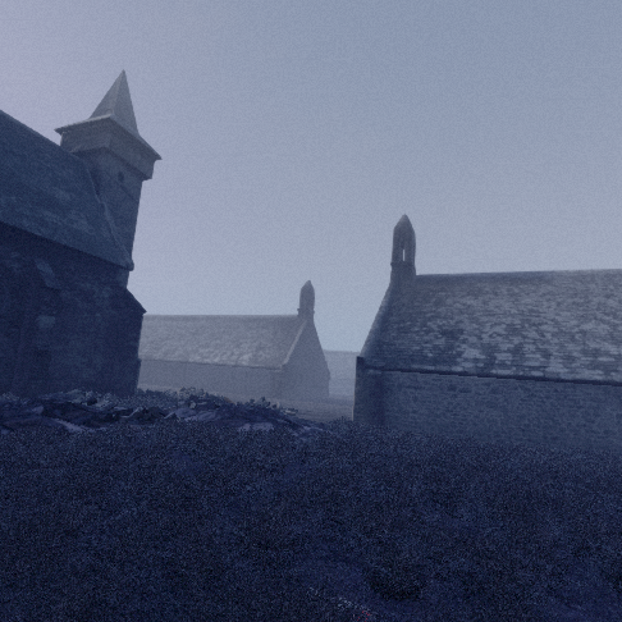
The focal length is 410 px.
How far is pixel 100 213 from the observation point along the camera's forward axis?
70.2ft

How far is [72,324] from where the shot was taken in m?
17.9

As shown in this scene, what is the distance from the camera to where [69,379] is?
58.2 feet

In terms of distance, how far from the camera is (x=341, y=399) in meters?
48.7

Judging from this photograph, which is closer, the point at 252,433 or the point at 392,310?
the point at 252,433

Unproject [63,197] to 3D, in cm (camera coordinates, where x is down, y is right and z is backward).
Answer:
(-555, -1218, -1918)

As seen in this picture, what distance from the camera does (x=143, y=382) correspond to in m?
45.0

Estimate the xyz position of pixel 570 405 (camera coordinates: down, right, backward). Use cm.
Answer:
(380, 1031, -1739)

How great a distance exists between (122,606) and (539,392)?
18.5 m

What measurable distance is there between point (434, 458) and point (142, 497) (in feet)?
23.4

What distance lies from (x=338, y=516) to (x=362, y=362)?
1510cm

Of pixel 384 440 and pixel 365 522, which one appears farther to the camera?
pixel 384 440

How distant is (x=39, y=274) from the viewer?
15878 mm

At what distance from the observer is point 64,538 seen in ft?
11.5

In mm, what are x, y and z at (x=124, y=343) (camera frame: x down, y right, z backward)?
(1666, -9413, -19868)

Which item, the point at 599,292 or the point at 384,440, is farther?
the point at 599,292

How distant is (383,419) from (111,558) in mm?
17577

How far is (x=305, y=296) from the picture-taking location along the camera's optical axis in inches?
1819

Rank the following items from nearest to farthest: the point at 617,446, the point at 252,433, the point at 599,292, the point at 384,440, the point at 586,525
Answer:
the point at 586,525
the point at 252,433
the point at 384,440
the point at 617,446
the point at 599,292

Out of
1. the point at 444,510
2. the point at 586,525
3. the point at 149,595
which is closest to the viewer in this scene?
the point at 149,595

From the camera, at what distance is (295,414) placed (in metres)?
21.8

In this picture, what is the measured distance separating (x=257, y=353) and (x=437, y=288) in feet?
72.6

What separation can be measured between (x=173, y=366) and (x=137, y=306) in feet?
83.2
